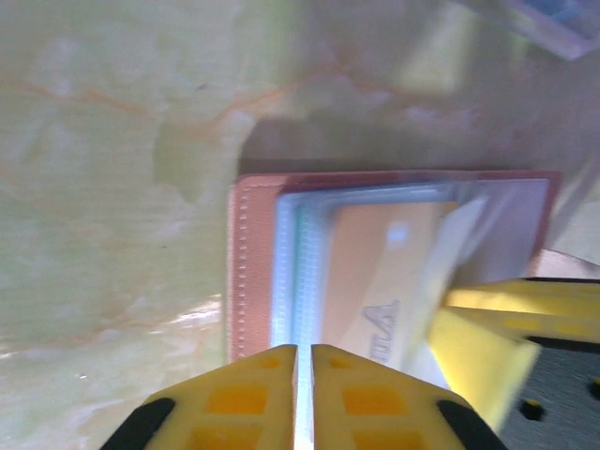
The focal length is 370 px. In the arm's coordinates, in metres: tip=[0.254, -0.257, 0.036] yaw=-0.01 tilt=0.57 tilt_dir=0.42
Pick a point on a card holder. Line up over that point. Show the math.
Card holder: pixel (251, 267)
Where the gripper would land: (263, 298)
Error right in the picture ~ -0.003 m
Error up in the picture ~ 0.011 m
Picture right, in the arm's axes = (cos(yaw), sin(yaw)) = (cos(-0.01), sin(-0.01)) = (1.000, -0.010)
Picture up, in the arm's axes = (-sin(yaw), cos(yaw)) = (0.010, 1.000)
Move = error right * picture right + error up * picture up = -0.003 * (1.000, -0.010) + 0.011 * (0.010, 1.000) = (-0.003, 0.011) m
Goal = tip + move = (0.254, -0.257) + (-0.003, 0.011) = (0.251, -0.246) m
Length of the move = sqrt((-0.003)**2 + 0.011**2) = 0.011 m
Lined up before the move (within 0.02 m)? 0.011 < 0.02, so yes
